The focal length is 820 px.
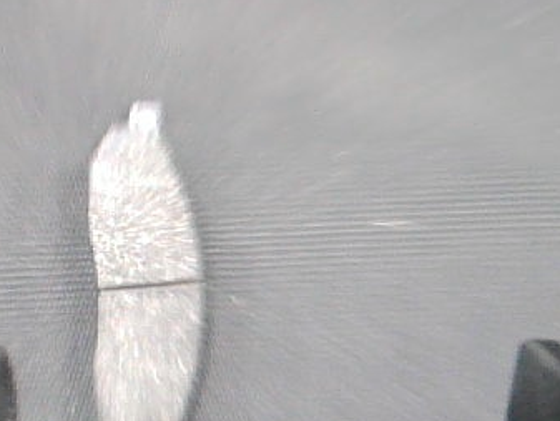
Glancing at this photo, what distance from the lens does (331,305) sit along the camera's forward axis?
0.284 m

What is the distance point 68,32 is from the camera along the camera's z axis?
281mm

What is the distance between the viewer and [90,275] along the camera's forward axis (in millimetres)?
275

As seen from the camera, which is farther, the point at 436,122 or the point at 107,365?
the point at 436,122

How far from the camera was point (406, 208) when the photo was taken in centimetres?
28.7

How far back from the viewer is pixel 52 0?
0.923 ft

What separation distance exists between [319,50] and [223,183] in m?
0.058

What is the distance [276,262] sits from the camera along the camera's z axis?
28.3 cm

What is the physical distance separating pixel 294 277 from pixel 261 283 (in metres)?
0.012

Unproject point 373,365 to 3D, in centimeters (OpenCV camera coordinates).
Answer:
(3.2, 5.3, 28.3)

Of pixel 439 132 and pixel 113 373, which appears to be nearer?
pixel 113 373

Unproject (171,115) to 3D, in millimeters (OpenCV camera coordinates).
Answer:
(-37, -33, 283)

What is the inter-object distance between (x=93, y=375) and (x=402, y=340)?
105 millimetres

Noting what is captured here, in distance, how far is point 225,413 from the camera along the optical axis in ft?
0.913

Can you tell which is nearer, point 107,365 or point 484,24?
point 107,365

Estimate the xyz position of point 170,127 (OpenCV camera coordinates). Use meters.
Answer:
(-0.038, -0.029, 0.282)

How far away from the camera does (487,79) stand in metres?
0.292

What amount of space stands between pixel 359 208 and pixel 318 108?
1.49 inches

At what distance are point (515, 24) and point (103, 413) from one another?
0.639ft

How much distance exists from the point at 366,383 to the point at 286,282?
0.144 feet

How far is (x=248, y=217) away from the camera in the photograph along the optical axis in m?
0.283
